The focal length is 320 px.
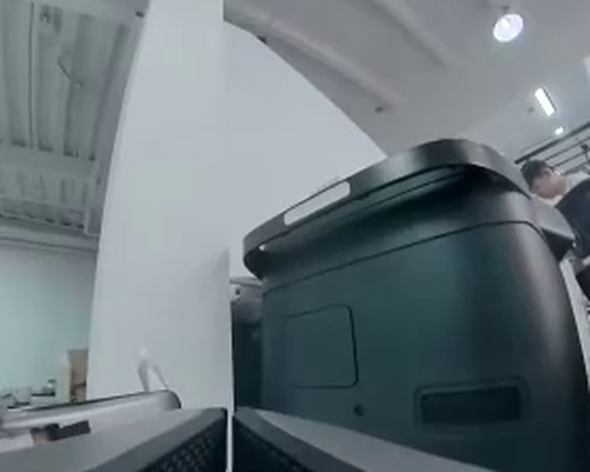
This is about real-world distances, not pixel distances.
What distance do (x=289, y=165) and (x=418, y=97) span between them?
4.897 m

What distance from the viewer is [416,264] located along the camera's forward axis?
434 mm

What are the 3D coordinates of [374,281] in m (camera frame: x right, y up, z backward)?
(0.116, -0.065, -0.464)

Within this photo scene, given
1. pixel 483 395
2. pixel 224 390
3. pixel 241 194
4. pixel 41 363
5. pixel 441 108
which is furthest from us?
pixel 441 108

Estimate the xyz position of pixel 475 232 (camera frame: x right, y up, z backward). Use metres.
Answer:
(0.238, 0.006, -0.406)

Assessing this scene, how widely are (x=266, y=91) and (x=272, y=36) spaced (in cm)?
311.3

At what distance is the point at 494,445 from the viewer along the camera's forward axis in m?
0.304

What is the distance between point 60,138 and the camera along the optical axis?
220.7 cm

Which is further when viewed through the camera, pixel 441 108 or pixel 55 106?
pixel 441 108

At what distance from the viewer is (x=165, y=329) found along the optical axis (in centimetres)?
48.1

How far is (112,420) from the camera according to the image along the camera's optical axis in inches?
5.25

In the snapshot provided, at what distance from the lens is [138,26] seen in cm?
136.0

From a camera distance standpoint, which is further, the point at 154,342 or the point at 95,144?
the point at 95,144

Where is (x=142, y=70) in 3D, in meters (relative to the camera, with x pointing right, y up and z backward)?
(-0.342, 0.397, -0.648)

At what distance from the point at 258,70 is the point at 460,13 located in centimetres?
447.0

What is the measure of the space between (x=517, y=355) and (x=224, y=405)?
0.446 m

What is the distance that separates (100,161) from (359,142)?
232.6cm

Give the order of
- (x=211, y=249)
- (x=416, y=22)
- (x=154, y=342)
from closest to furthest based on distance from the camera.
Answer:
(x=154, y=342) → (x=211, y=249) → (x=416, y=22)

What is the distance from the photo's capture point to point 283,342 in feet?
1.851

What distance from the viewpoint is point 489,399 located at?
1.070 feet

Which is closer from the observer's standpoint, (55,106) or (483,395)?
(483,395)

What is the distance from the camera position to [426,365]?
0.379 metres

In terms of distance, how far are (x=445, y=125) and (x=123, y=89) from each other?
544.3cm
